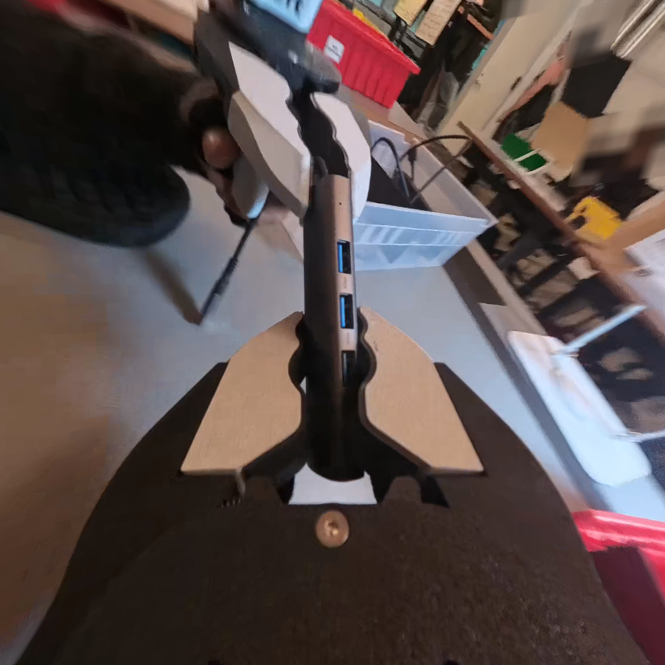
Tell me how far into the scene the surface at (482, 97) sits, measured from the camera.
4408 millimeters.
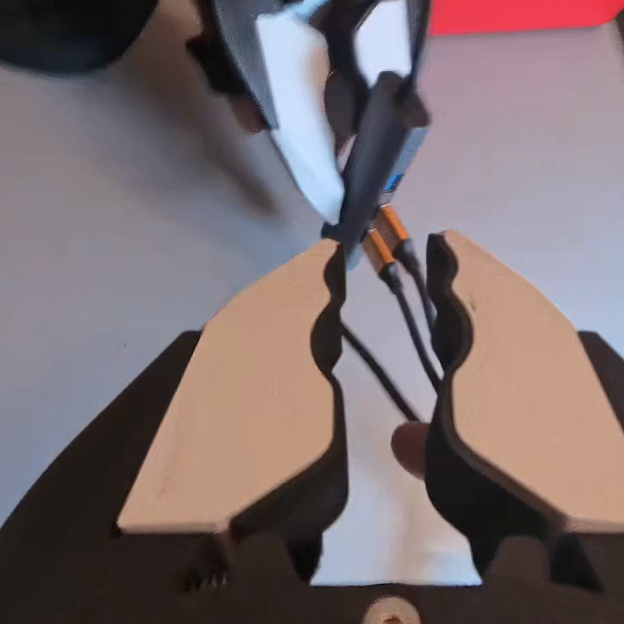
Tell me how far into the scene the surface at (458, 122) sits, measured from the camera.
351 millimeters.
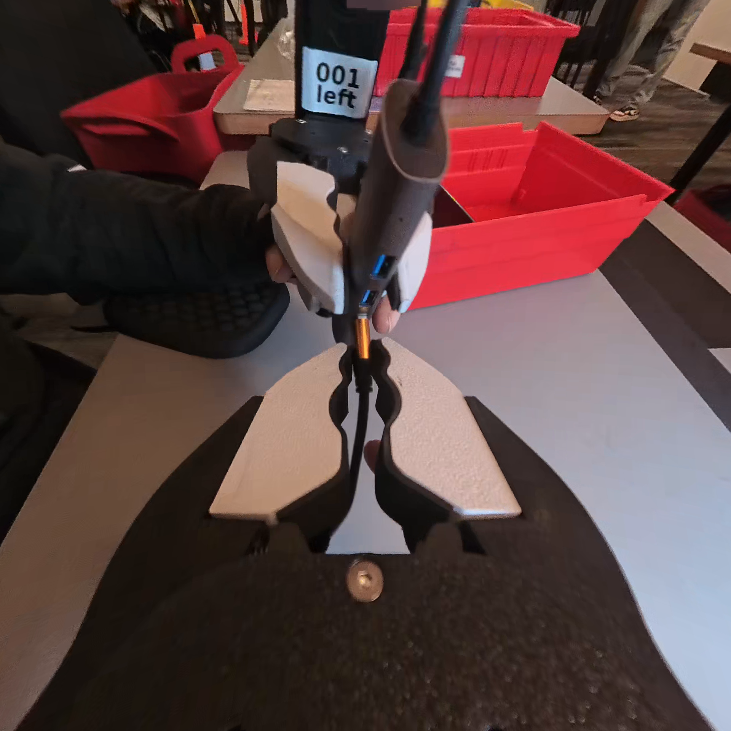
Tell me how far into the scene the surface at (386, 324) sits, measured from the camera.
170 millimeters.
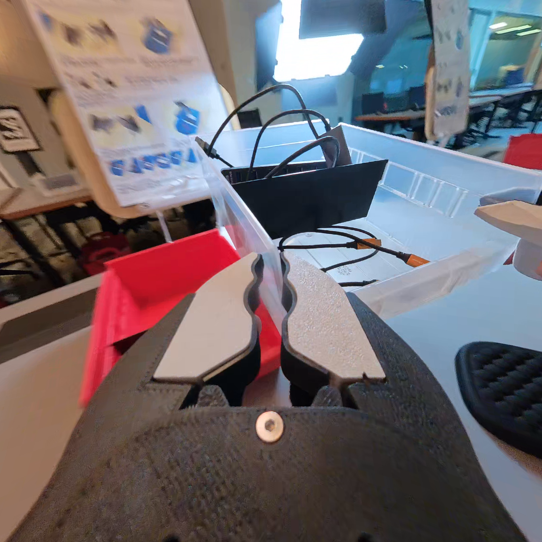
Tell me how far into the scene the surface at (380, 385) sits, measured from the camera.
62 millimeters.
